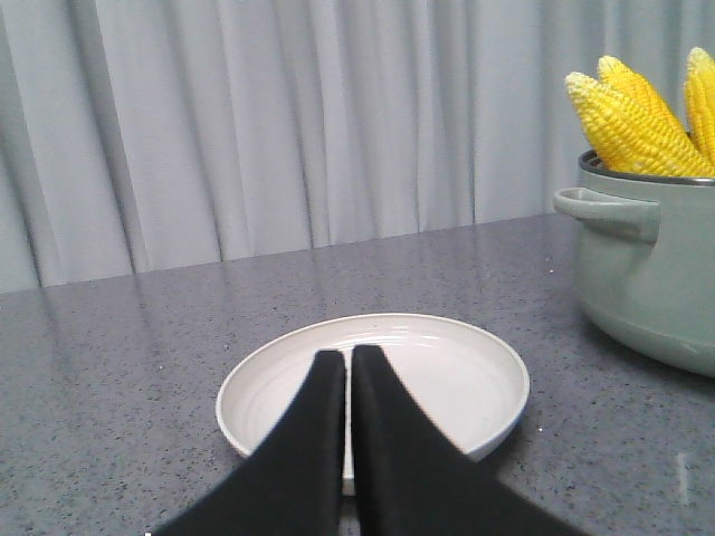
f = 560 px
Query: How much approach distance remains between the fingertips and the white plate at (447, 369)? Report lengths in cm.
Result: 23.3 cm or so.
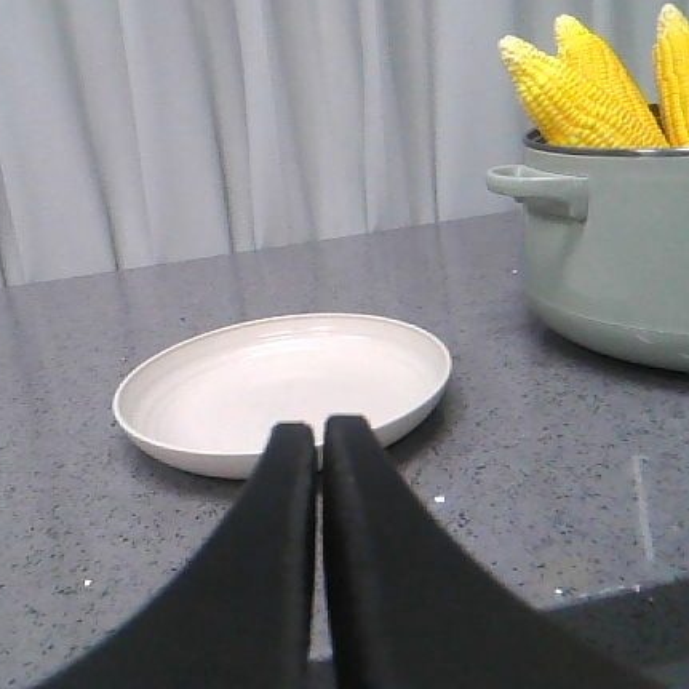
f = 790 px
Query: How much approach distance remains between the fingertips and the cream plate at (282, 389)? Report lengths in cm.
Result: 33.4 cm or so.
